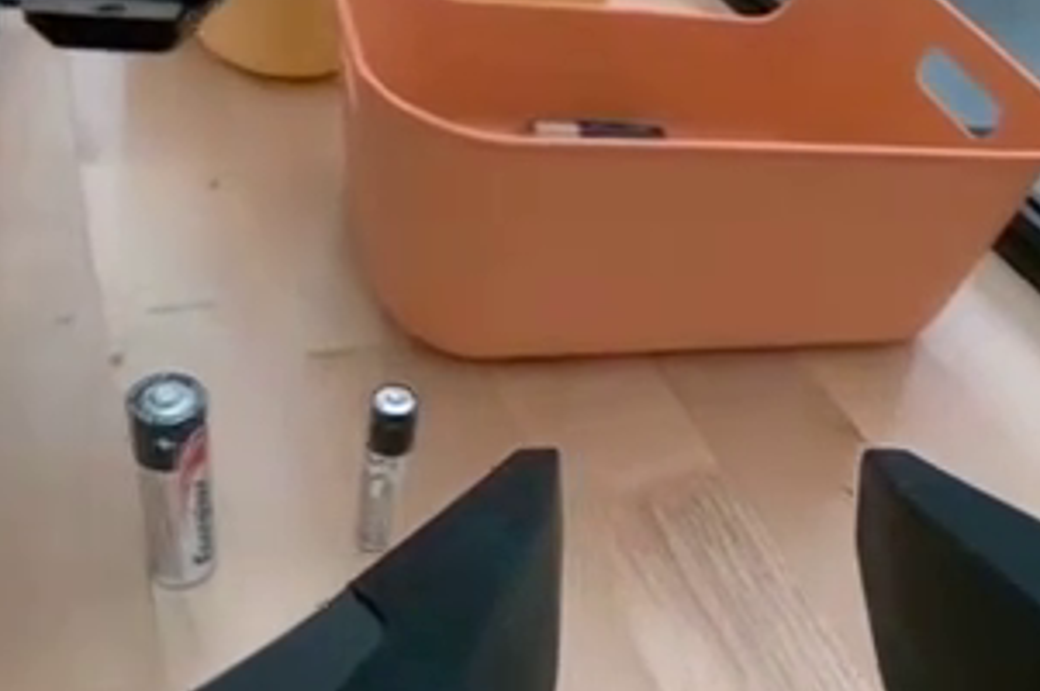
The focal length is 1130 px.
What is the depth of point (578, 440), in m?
0.292
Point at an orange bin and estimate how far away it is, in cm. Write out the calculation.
Location: (786, 226)
Edge pixels: (347, 125), (1032, 190)
Apparent span = √((1032 - 347)² + (190 - 125)²) = 688 px
True span ≈ 18.1 cm
Distance = focal length · true span / apparent span = 1130 · 18.1 / 688 = 29.7 cm
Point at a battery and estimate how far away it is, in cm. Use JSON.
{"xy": [171, 443], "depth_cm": 20.6}
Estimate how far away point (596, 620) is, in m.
0.249
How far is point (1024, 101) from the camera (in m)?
0.333
